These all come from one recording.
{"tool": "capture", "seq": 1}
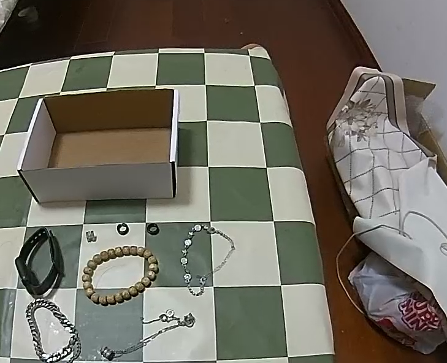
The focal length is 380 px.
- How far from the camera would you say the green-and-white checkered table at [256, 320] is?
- Approx. 383 mm
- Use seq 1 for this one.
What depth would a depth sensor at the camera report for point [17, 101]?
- Approx. 550 mm
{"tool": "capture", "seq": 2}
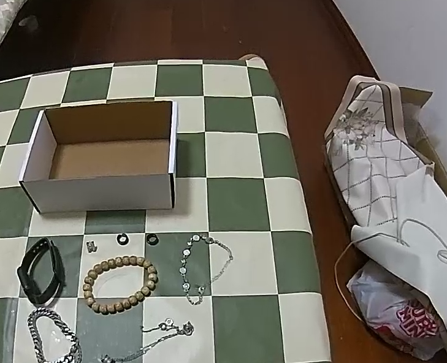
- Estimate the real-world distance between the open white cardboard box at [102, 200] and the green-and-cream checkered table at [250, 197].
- Approx. 186 mm
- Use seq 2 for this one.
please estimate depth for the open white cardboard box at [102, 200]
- Approx. 447 mm
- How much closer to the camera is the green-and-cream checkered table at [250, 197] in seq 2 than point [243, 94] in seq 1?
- 89 mm
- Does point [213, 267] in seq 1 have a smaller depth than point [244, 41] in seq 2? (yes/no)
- Yes
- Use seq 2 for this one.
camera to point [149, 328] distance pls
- Approx. 379 mm
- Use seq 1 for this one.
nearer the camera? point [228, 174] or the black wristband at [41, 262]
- The black wristband at [41, 262]
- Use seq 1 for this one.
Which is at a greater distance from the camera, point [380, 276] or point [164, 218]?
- Point [380, 276]
